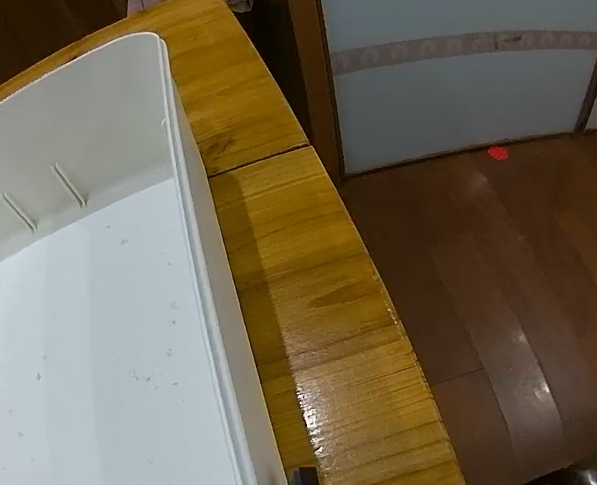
The distance from the camera to the surface at x=282, y=70 is 965 mm.
As the crow flies, the surface at x=281, y=378 to the surface at x=321, y=180 is 108 mm.
The segment joining the surface at x=479, y=385 and the surface at x=538, y=351 has a length of 152 mm.
The surface at x=538, y=351 is at a depth of 810 mm.
